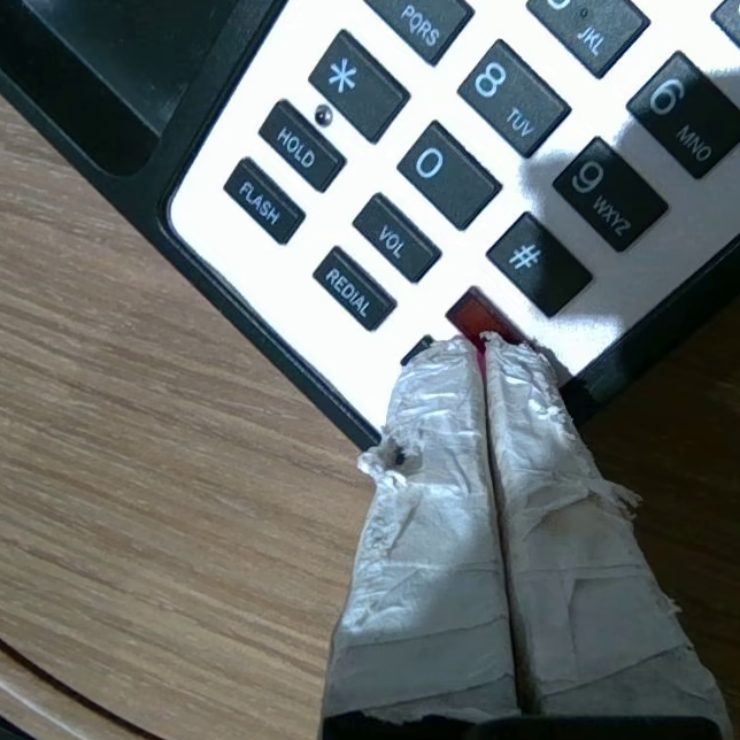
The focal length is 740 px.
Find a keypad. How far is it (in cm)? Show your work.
Position in the image: (516, 102)
Edge pixels: (477, 64), (548, 135)
Span in the image = sqrt((548 - 477)^2 + (135 - 64)^2) = 100 px
Actual span: about 1.4 cm
Depth = focal length * actual span / span in the image = 740 * 1.4 / 100 = 10.4 cm
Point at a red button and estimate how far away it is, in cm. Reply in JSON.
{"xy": [475, 315], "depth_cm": 11.9}
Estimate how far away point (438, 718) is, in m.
0.071
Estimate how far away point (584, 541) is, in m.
0.086
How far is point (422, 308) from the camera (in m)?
0.122
